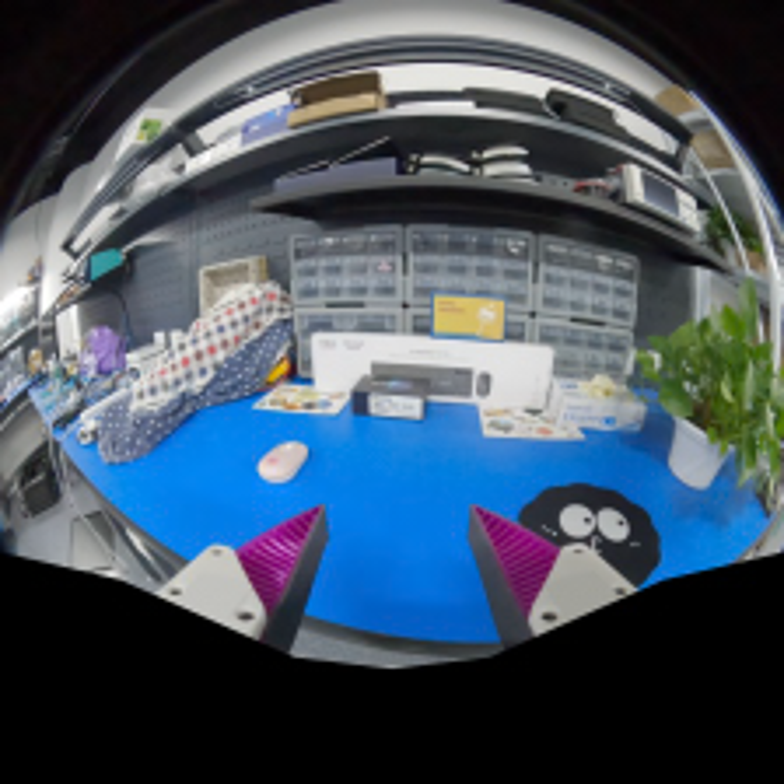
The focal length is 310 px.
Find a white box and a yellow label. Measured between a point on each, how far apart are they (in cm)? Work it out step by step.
White box: at (428, 362), depth ~ 64.6 cm
Yellow label: at (467, 316), depth ~ 59.5 cm
Offset across the image ~ 11.6 cm
Depth offset = 64.6 - 59.5 = 5.1 cm
Straight-line distance = sqrt(offset across the image**2 + depth offset**2) = sqrt(11.6**2 + 5.1**2) = 12.7 cm
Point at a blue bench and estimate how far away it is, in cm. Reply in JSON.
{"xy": [404, 491], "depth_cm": 39.8}
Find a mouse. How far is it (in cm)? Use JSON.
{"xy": [285, 460], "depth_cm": 41.3}
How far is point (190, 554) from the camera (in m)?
0.259
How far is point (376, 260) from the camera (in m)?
0.656
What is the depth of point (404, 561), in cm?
28.7
